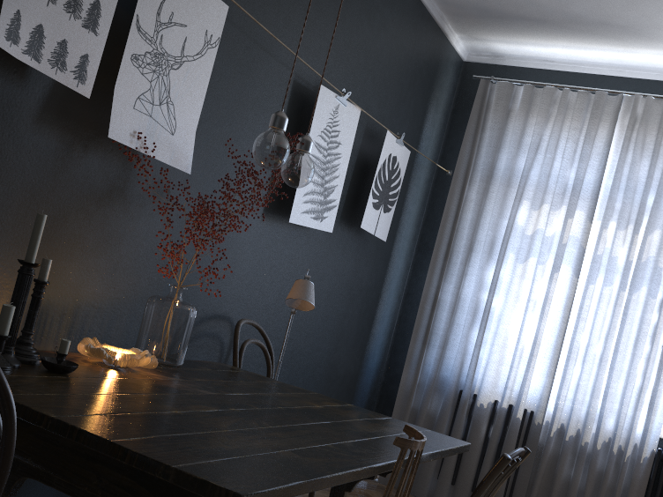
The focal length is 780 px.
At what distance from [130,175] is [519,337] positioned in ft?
9.64

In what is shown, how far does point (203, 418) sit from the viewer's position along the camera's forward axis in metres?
2.00

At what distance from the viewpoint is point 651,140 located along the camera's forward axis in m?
4.77

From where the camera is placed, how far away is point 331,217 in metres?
4.04

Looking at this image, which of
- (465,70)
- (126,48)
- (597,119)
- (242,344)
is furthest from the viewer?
(465,70)

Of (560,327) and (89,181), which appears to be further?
(560,327)

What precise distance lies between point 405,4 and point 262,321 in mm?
2029

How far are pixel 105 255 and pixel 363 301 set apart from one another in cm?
235

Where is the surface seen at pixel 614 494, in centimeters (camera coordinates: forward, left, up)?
(446, -163, -142)

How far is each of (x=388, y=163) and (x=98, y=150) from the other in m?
2.17

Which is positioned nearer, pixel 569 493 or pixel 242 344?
pixel 242 344

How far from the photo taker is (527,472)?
4.71 m

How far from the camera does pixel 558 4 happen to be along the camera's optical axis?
4.41 m

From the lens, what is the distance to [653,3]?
4.12m

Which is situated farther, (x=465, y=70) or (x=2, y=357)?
(x=465, y=70)

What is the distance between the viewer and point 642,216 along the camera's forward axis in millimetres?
4669

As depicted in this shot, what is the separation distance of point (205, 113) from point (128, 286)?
753 mm

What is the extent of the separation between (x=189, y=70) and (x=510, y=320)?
289cm

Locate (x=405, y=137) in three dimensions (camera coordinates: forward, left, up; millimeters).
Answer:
(4922, -465, 690)

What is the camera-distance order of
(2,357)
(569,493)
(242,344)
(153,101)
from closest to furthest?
1. (2,357)
2. (153,101)
3. (242,344)
4. (569,493)

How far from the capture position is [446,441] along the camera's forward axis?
2694mm

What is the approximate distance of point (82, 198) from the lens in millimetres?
2610

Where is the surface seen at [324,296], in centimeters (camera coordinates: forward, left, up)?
(436, 4, -27)
